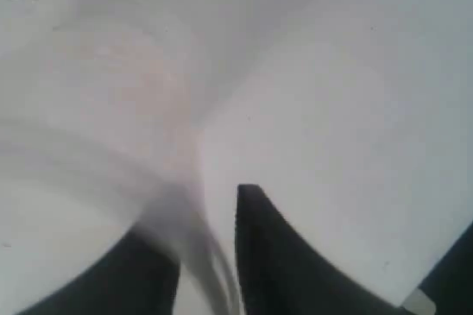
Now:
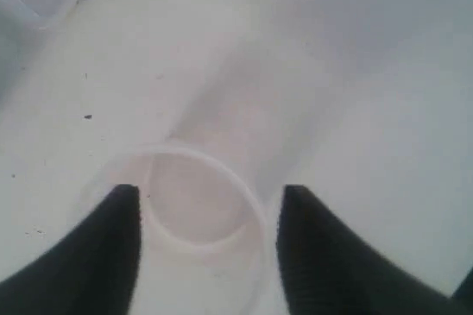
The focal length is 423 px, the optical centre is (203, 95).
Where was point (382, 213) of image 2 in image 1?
[379, 136]
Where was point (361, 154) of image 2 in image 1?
[354, 54]
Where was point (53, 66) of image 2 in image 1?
out of view
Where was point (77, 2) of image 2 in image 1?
out of view
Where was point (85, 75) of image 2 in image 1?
out of view
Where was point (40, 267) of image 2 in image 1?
on the gripper
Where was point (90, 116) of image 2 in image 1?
out of view
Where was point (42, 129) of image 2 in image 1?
out of view
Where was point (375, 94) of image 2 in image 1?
out of view
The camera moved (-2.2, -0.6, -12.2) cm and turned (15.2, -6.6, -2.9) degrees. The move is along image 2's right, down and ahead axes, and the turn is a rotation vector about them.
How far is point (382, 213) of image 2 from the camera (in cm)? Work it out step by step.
In image 1: (379, 136)
Lens distortion: small
With the camera's turn undone = (379, 136) rotated by (-15.2, 6.6, 2.9) degrees = (449, 273)
Shift in x = 449 − 382 = 67 px
Pixels from centre = 449 − 203 = 246 px
Depth = (focal length × move right − pixels from centre × move ahead) ÷ shift = (423 × (-2.2) − 246 × (-12.2)) ÷ 67 = (-930.6 − (-3001.2)) ÷ 67 = 2070.6 ÷ 67 = 30.9 cm
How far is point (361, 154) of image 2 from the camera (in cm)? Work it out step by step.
In image 1: (354, 54)
Lens distortion: small
With the camera's turn undone = (354, 54) rotated by (-15.2, 6.6, 2.9) degrees = (413, 177)
Shift in x = 413 − 361 = 52 px
Pixels from centre = 413 − 203 = 210 px
Depth = (focal length × move right − pixels from centre × move ahead) ÷ shift = (423 × (-2.2) − 210 × (-12.2)) ÷ 52 = (-930.6 − (-2562)) ÷ 52 = 1631.4 ÷ 52 = 31.4 cm
